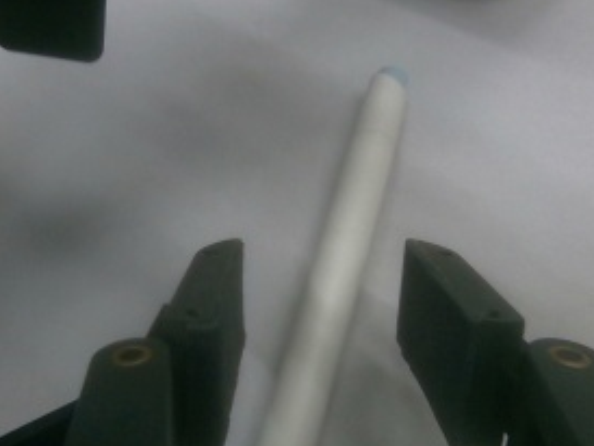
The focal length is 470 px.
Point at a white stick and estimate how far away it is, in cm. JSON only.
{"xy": [293, 425], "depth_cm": 10.0}
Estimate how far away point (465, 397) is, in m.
0.07
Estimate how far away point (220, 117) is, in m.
0.15
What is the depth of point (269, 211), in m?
0.13
